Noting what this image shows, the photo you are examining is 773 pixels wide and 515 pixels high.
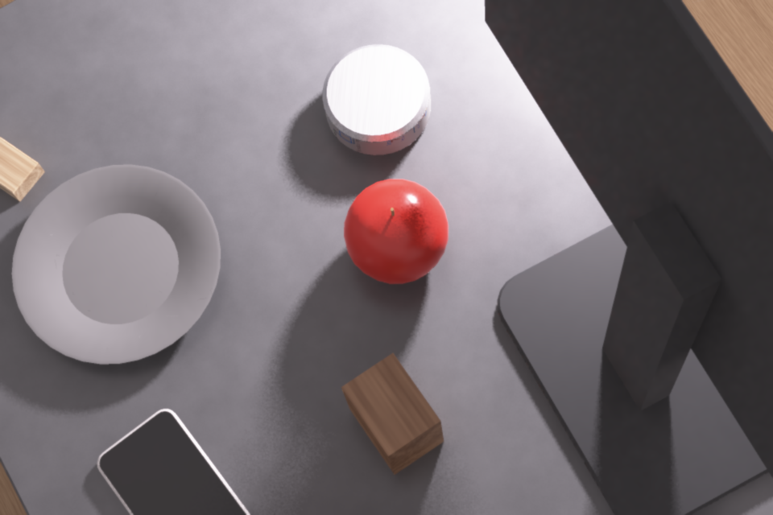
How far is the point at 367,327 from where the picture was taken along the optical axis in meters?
1.142

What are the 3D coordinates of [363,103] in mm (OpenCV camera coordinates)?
(-18, -121, 1167)

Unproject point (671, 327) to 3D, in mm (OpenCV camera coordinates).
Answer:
(172, 42, 897)

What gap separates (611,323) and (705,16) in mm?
1151

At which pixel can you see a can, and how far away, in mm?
[377, 100], 1167 mm

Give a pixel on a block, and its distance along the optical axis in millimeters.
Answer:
[394,413], 1049 millimeters

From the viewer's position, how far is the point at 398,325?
3.742 ft

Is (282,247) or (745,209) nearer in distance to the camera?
(745,209)

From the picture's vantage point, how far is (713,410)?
1.092 metres

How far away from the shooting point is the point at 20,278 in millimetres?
1157

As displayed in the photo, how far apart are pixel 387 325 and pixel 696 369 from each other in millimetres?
235

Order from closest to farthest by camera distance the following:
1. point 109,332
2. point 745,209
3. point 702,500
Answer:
point 745,209 < point 702,500 < point 109,332

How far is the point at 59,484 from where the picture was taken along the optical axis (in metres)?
1.118

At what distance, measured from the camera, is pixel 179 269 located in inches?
45.81

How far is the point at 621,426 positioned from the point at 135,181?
0.425 metres

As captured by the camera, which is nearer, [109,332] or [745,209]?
[745,209]

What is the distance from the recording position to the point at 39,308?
1.151 m

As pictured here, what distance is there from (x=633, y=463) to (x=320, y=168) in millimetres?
339

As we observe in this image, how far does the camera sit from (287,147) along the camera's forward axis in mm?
1197
